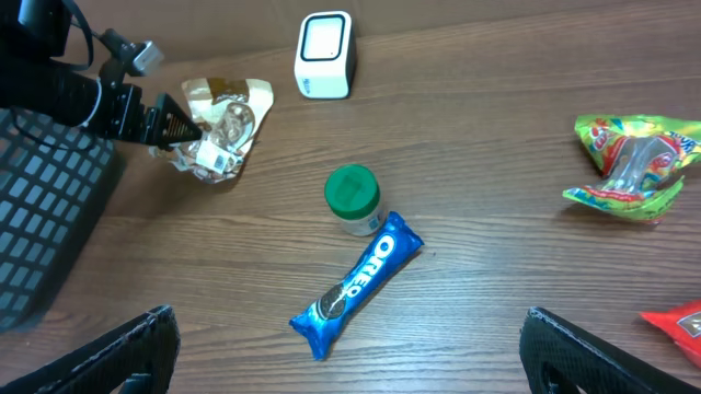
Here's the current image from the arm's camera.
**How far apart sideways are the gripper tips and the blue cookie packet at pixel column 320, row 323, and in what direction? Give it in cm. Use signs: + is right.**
-3.3

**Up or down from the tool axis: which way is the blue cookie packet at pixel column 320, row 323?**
down

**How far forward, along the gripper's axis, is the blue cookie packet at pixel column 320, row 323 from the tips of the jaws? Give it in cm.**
23.9

